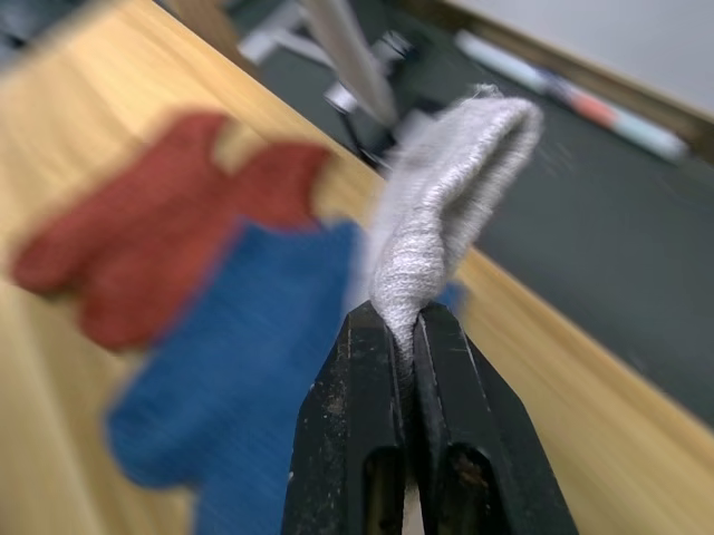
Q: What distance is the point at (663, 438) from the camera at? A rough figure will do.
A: roughly 7 in
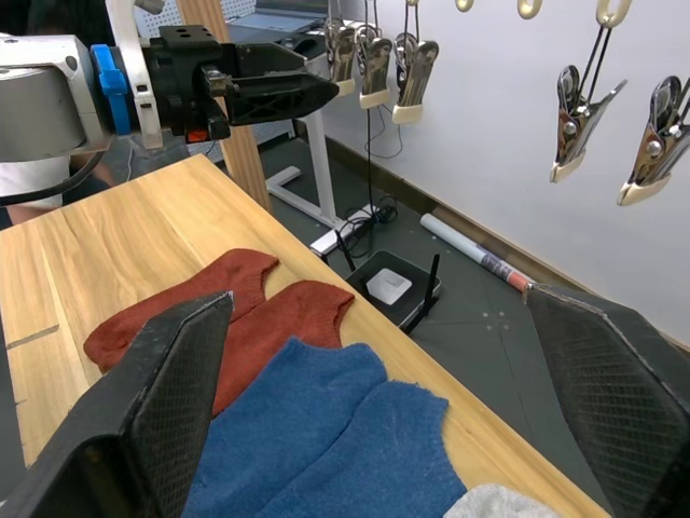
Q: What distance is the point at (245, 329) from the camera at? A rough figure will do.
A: roughly 15 in
